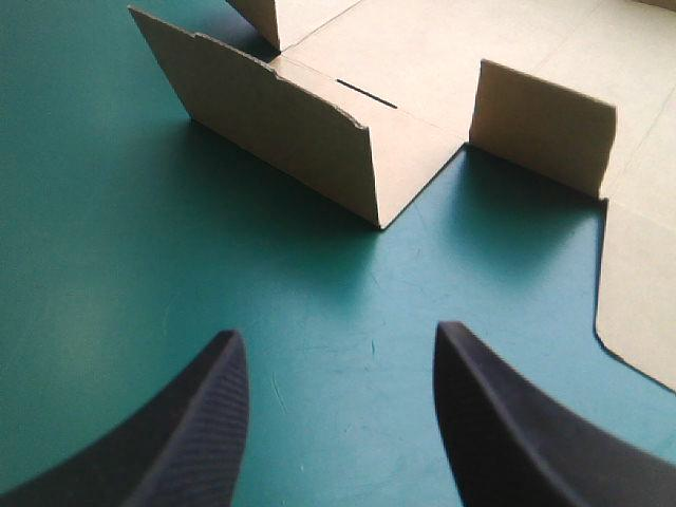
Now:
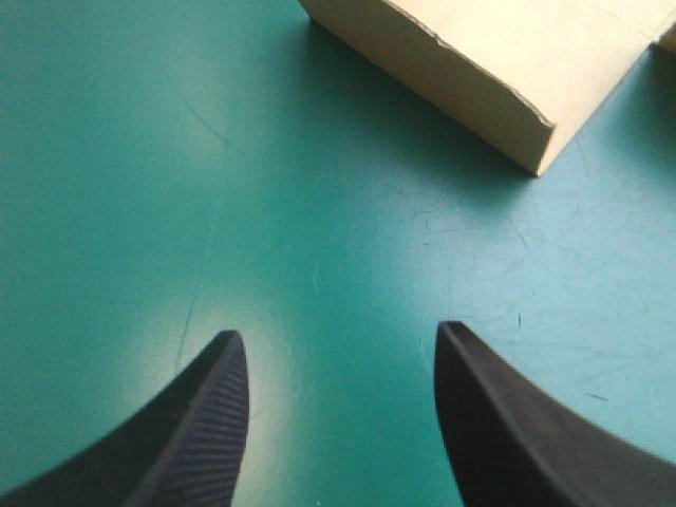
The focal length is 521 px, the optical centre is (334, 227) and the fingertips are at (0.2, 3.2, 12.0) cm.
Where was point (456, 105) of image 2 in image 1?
[306, 162]
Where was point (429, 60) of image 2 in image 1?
[277, 109]
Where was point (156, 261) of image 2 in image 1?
out of view
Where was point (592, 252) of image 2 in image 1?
[434, 286]
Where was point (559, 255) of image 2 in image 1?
[405, 289]
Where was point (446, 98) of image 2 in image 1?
[299, 160]
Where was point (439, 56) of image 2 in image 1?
[281, 95]
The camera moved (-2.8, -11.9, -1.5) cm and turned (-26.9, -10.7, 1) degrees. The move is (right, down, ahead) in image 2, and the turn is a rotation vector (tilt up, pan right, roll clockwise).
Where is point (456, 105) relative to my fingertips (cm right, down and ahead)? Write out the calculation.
In image 1: (306, 162)
Lens distortion: small
Without the rotation = (306, 162) rotated by (26.9, 10.7, -1) degrees = (406, -127)
Shift in y = -127 - 105 = -232 px
Pixels from centre = -127 - 227 = -354 px
Depth = (focal length * move down - pixels from centre * move ahead) / shift = (521 * (-11.9) - (-354) * (-1.5)) / (-232) = (-6199.9 - 531) / (-232) = -6730.9 / (-232) = 29.0 cm
Right of the camera = (x - centre x) * depth / focal length = (456 - 334) * 29.0 / 521 = 6.8 cm
Down from the camera = (y - centre y) * depth / focal length = (105 - 227) * 29.0 / 521 = -6.8 cm
Offset = (right, down, depth) - fingertips = (6.8, -6.8, 29.0) - (0.2, 3.2, 12.0) = (6.6, -10.0, 17.0) cm
Between the fingers? no
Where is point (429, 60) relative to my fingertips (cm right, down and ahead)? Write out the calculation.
In image 1: (277, 109)
Lens distortion: small
Without the rotation = (277, 109) rotated by (26.9, 10.7, -1) degrees = (369, -204)
Shift in y = -204 - 60 = -264 px
Pixels from centre = -204 - 227 = -431 px
Depth = (focal length * move down - pixels from centre * move ahead) / shift = (521 * (-11.9) - (-431) * (-1.5)) / (-264) = (-6199.9 - 646.5) / (-264) = -6846.4 / (-264) = 25.9 cm
Right of the camera = (x - centre x) * depth / focal length = (429 - 334) * 25.9 / 521 = 4.7 cm
Down from the camera = (y - centre y) * depth / focal length = (60 - 227) * 25.9 / 521 = -8.3 cm
Offset = (right, down, depth) - fingertips = (4.7, -8.3, 25.9) - (0.2, 3.2, 12.0) = (4.5, -11.5, 13.9) cm
Between the fingers? no
